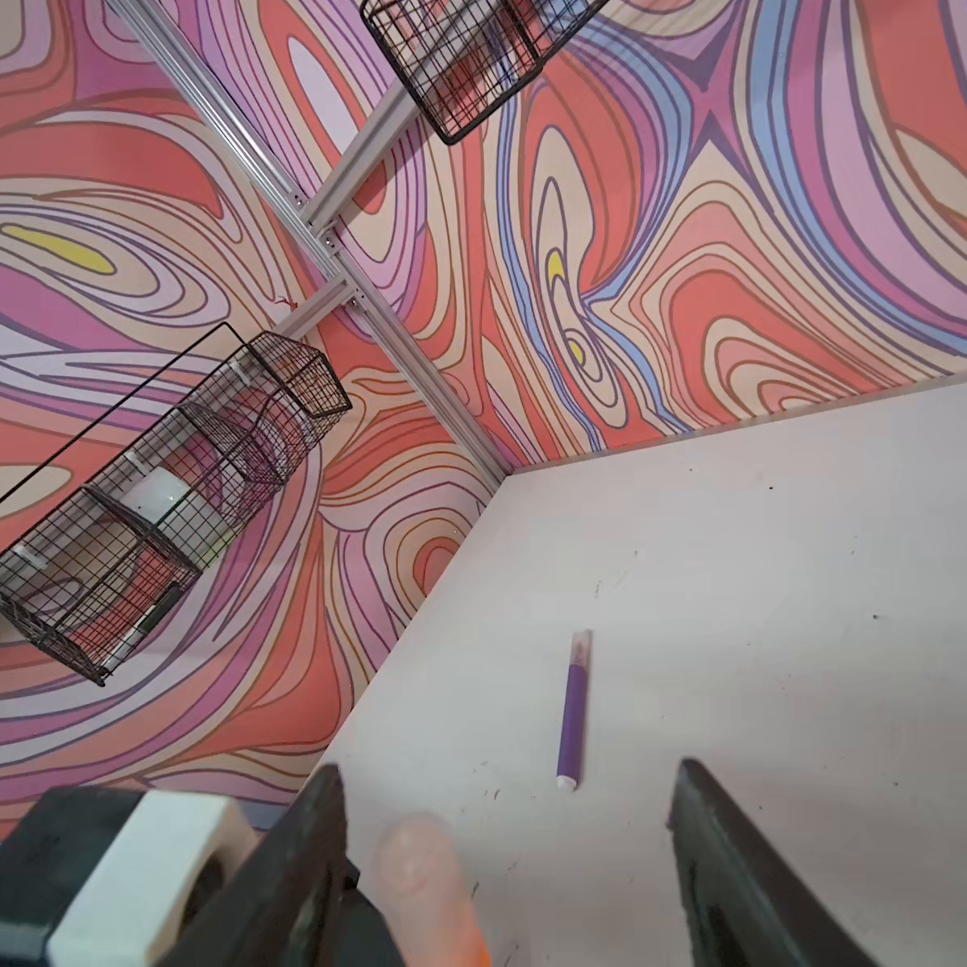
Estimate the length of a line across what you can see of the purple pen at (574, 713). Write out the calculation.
Real size ≈ 13.4 cm
Endpoints: (568, 790), (582, 631)
Size in the image = sqrt((582 - 568)^2 + (790 - 631)^2) = 160 px
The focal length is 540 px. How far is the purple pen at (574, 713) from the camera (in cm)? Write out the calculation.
Depth = focal length * real size / size in the image = 540 * 13.4 / 160 = 45.2 cm
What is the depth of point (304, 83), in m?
0.647
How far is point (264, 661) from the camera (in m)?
0.692
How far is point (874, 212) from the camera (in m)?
0.435
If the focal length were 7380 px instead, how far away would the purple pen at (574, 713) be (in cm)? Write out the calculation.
Depth = focal length * real size / size in the image = 7380 * 13.4 / 160 = 618.1 cm
